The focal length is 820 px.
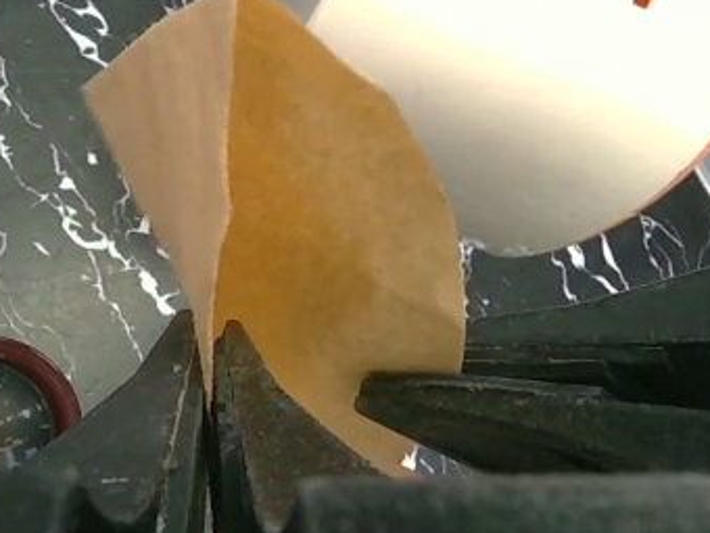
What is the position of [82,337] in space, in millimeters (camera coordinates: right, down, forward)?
(-144, 38, 423)

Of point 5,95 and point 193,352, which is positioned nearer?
point 193,352

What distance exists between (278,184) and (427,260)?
0.028 meters

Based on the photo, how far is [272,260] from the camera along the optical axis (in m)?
0.134

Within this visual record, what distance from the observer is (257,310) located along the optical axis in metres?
0.141

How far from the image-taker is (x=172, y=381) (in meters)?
0.106

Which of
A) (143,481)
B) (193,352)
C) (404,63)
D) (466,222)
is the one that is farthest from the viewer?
(466,222)

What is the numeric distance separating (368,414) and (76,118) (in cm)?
35.0

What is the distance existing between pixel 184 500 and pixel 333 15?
0.244 meters

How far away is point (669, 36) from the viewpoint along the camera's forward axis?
31.9cm

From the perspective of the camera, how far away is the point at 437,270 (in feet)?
0.448

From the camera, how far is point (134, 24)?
0.472 metres

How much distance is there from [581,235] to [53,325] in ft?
0.868

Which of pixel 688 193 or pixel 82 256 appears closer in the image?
pixel 82 256

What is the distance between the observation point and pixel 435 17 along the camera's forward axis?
29.9 cm

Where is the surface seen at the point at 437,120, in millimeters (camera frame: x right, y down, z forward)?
(32, -59, 336)

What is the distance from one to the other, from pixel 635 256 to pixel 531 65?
13.20 inches

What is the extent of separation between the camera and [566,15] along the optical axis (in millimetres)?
308

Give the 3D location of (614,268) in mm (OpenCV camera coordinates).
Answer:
(178, 1, 606)

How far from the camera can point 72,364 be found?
41.7 cm

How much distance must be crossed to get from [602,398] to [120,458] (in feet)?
0.284

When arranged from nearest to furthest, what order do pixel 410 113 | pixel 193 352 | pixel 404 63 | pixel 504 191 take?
pixel 193 352 < pixel 404 63 < pixel 410 113 < pixel 504 191

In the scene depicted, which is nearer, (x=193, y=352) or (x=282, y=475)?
(x=282, y=475)
